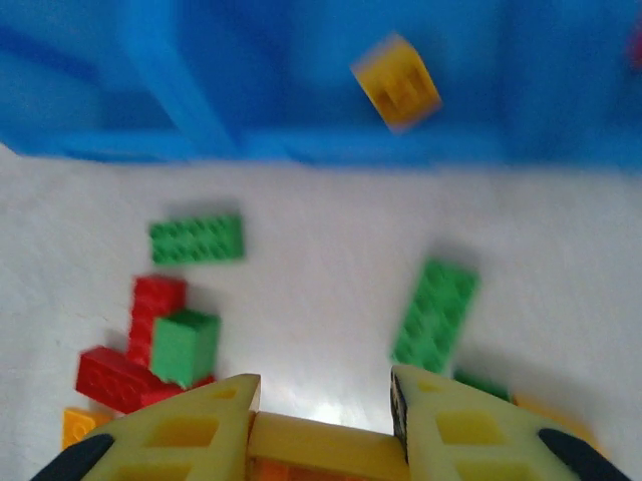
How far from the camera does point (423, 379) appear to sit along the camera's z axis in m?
0.083

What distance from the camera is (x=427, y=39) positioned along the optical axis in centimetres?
22.0

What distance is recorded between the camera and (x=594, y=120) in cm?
13.1

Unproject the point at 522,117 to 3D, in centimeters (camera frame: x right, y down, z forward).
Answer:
(7.6, -4.6, 14.4)

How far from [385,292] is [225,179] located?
0.430 ft

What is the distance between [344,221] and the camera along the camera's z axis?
0.246m

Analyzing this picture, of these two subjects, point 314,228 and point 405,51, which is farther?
point 314,228

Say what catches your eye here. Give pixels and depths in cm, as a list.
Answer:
- yellow-orange held brick (321,446): 7.6 cm
- long green brick (435,311): 21.5 cm

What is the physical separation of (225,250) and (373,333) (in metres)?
0.108

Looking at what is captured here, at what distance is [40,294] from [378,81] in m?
0.323

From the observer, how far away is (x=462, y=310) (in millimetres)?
211

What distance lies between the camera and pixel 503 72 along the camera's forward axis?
0.198 meters

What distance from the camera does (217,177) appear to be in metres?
0.272

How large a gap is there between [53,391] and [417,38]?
1.280 feet

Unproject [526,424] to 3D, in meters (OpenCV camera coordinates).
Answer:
(0.035, 0.031, 0.065)

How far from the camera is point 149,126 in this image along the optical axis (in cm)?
28.4

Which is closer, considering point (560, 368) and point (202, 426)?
point (202, 426)

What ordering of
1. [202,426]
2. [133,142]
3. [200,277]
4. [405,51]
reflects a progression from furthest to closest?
1. [200,277]
2. [133,142]
3. [405,51]
4. [202,426]
